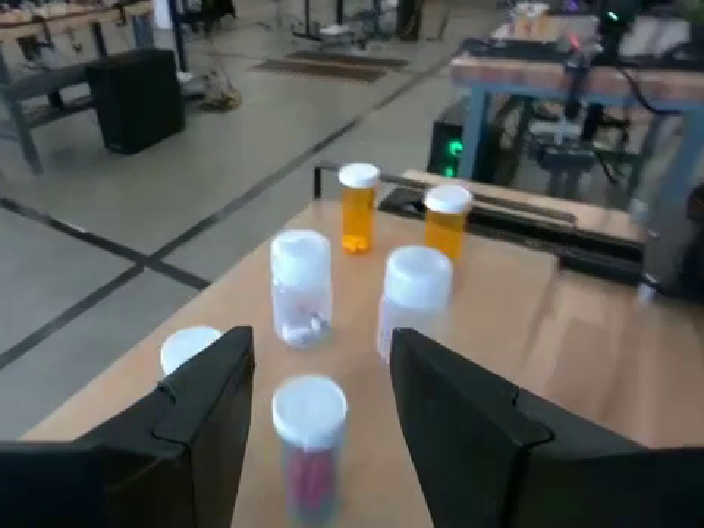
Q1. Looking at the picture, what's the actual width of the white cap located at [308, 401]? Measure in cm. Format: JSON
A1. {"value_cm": 2.5}

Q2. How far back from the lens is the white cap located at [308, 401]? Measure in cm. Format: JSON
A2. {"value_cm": 17.1}

